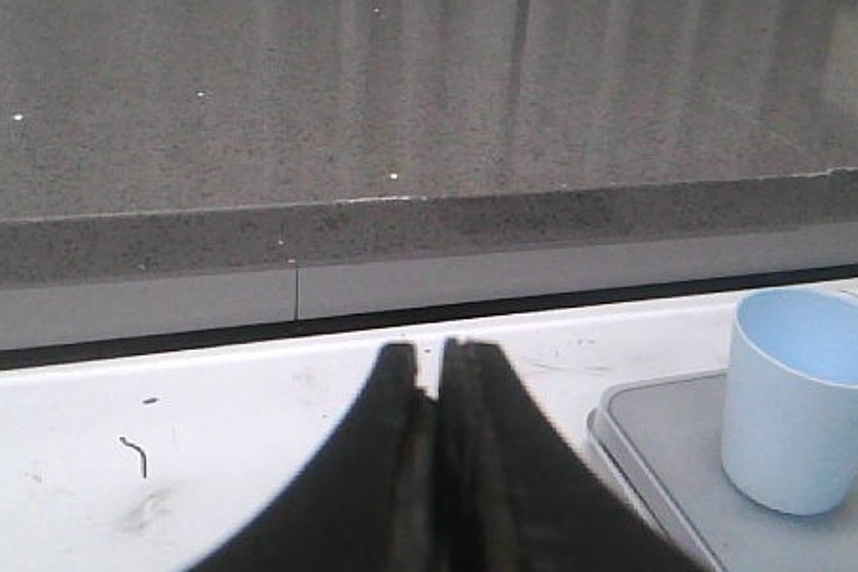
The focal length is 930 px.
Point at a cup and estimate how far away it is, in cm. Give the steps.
Location: (817, 424)
Endpoints: (799, 513), (830, 293)
Apparent span = sqrt((830 - 799)^2 + (513 - 293)^2) = 222 px
Real span ≈ 10.2 cm
Distance = focal length * real span / apparent span = 930 * 10.2 / 222 = 42.7 cm
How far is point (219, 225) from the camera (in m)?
0.543
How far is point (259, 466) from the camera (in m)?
0.489
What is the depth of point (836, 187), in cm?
66.5
